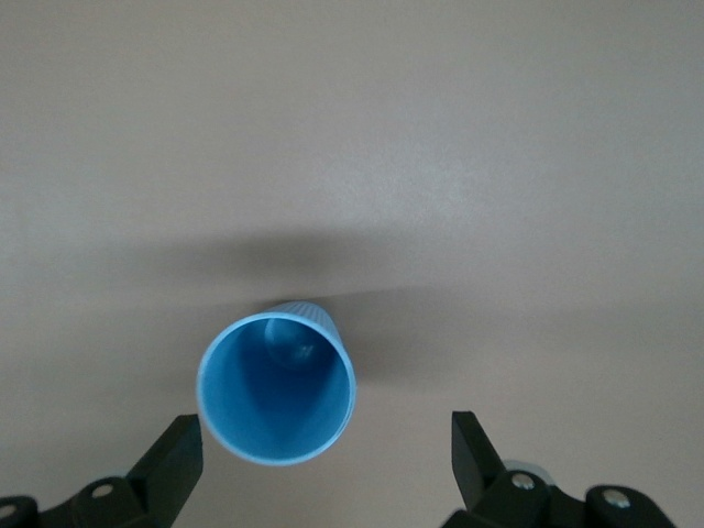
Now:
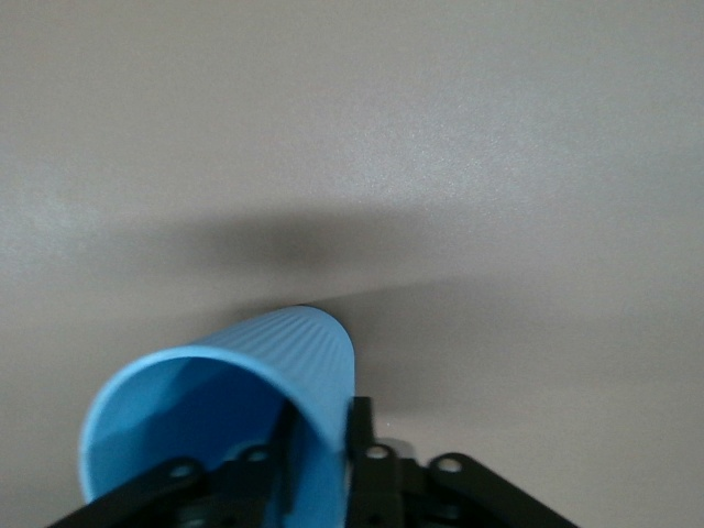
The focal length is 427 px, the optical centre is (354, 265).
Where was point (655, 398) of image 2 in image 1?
[545, 371]
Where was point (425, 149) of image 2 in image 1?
[391, 197]
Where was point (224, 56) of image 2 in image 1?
[258, 130]
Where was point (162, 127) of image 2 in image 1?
[212, 175]
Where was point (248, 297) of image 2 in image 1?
[266, 294]
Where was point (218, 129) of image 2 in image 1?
[251, 178]
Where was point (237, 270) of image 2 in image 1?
[259, 275]
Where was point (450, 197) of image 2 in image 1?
[407, 230]
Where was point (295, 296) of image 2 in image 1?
[300, 294]
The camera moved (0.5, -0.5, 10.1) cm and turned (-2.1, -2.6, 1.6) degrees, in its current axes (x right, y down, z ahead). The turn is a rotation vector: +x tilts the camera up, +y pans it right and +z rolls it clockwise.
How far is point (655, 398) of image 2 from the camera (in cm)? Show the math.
In image 1: (545, 371)
Lens distortion: small
Corrected for the turn = (545, 371) rotated by (2.1, 2.6, -1.6) degrees = (570, 351)
Shift in x = 570 - 655 = -85 px
Pixels from centre = 570 - 354 = 216 px
Depth = (focal length * move right - pixels from centre * move ahead) / shift = (427 * 0.5 - 216 * 10.1) / (-85) = (213.5 - 2181.6) / (-85) = -1968.1 / (-85) = 23.2 cm
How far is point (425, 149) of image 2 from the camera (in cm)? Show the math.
In image 1: (391, 197)
Lens distortion: small
Corrected for the turn = (391, 197) rotated by (2.1, 2.6, -1.6) degrees = (409, 179)
Shift in y = 179 - 149 = 30 px
Pixels from centre = 179 - 265 = -86 px
Depth = (focal length * move down - pixels from centre * move ahead) / shift = (427 * (-0.5) - (-86) * 10.1) / 30 = (-213.5 - (-868.6)) / 30 = 655.1 / 30 = 21.8 cm
